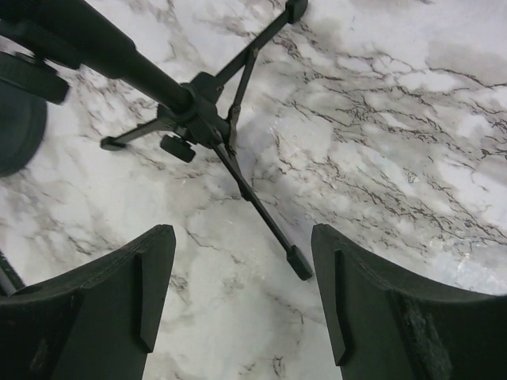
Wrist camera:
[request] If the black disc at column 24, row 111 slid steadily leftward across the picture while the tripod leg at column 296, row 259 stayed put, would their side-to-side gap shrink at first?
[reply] no
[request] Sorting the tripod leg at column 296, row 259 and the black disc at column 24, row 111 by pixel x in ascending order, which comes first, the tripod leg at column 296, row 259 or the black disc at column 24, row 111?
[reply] the black disc
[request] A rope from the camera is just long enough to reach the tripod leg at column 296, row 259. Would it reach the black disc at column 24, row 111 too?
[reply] no
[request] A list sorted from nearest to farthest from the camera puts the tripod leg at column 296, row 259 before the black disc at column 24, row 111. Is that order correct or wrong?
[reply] correct
